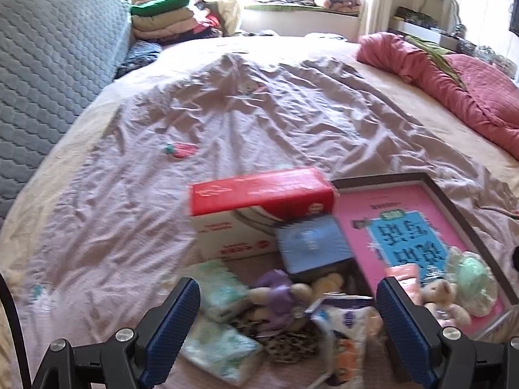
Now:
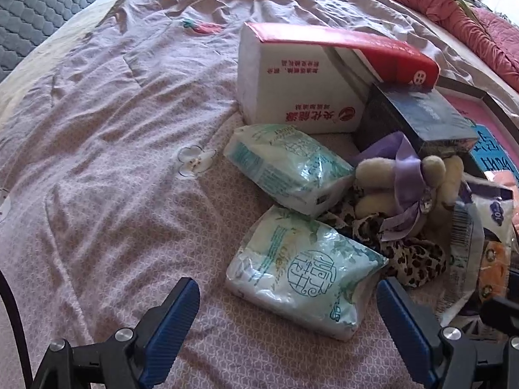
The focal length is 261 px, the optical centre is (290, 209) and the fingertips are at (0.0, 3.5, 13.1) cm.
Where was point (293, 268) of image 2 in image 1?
[208, 348]
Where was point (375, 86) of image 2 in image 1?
[274, 227]
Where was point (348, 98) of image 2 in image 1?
[259, 236]
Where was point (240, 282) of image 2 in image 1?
[185, 353]
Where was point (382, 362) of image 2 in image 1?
out of view
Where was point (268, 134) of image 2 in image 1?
[201, 273]
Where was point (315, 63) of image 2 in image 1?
[228, 223]
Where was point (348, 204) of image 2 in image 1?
[248, 312]
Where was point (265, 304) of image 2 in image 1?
[195, 364]
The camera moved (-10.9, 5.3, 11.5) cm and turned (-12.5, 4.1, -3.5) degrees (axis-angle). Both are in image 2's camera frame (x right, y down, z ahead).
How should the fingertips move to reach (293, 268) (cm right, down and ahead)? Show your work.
Match in image 1: (208, 348)
Lens distortion: too large to triangulate
Estimated depth ≈ 13.3 cm
Right of the camera = (x − centre x) × depth / focal length = (293 − 290) × 13.3 / 261 = 0.2 cm
Down from the camera = (y − centre y) × depth / focal length = (268 − 209) × 13.3 / 261 = 3.0 cm
From the fingertips = (right, down, depth) − fingertips = (0.2, 3.0, 13.3) − (0.0, 3.5, 13.1) = (0.2, -0.5, 0.2) cm
Between the fingers? yes
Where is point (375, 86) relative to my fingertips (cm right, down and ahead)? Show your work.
Match in image 1: (274, 227)
Lens distortion: too large to triangulate
Estimated depth ≈ 18.9 cm
Right of the camera ≈ 7.0 cm
Down from the camera ≈ -10.1 cm
From the fingertips = (right, down, depth) − fingertips = (7.0, -10.1, 18.9) − (0.0, 3.5, 13.1) = (7.0, -13.6, 5.8) cm
Between the fingers? no
